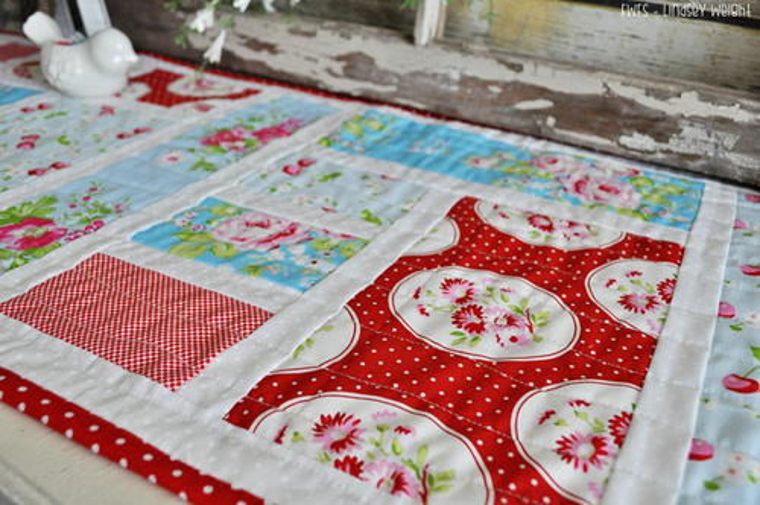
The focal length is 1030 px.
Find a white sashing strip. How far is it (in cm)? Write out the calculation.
Position in the image: (310, 312)
Edges: (198, 403), (453, 196)
Apparent size = sqrt((453 - 198)^2 + (403 - 196)^2) = 328 px
Real size ≈ 13.6 cm
Depth = focal length * real size / apparent size = 1030 * 13.6 / 328 = 42.7 cm
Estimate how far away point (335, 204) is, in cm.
50.8
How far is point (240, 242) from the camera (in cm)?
47.3
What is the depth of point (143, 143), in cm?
55.9
